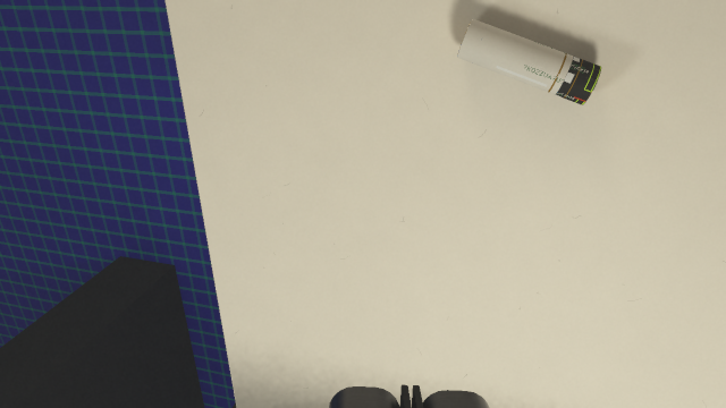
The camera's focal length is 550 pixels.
**how far away is the battery at (529, 61) from the camera in this shot
(in metres)**
0.278

**Range to the spot at (92, 358) in metres?**
1.433

**Measure the straight-line distance from the spot at (374, 365) to the battery at (529, 61). (in metres)**
0.260

**How far from the camera would you say the spot at (629, 147) is in metres?**
0.302

